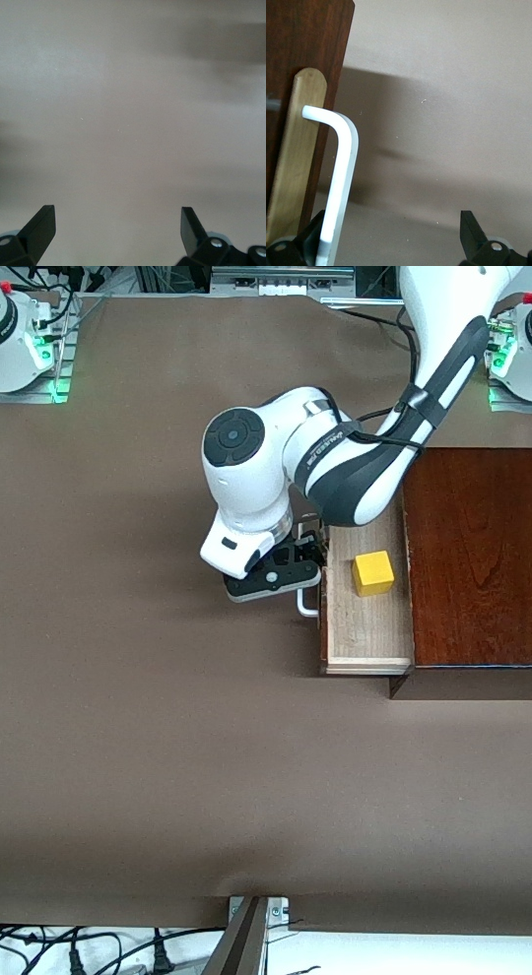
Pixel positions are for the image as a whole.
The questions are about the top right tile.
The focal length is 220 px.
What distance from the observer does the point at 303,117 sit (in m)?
0.12

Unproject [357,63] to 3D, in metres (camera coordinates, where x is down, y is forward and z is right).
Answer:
(-0.089, 0.279, -0.052)

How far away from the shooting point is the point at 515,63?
0.24 metres

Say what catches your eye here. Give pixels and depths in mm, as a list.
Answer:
- handle (341, 166): 112 mm

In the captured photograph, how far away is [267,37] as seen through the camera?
100 mm

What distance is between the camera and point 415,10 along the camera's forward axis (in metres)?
0.27

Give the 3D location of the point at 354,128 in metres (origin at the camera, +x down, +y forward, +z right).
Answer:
(-0.002, 0.115, -0.023)

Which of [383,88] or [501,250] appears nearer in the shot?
[501,250]

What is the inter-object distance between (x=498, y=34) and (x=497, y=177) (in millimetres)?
170

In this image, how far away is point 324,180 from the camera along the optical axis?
286mm

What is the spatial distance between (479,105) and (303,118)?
0.652ft

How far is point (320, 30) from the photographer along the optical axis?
0.430 ft

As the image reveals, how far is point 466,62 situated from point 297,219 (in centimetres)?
23.3

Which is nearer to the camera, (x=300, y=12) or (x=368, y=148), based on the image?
(x=300, y=12)

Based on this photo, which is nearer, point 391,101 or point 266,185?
point 266,185

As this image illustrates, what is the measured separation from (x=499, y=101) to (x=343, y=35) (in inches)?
7.36

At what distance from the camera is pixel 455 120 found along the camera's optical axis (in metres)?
0.26

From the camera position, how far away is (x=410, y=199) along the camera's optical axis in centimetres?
26.7
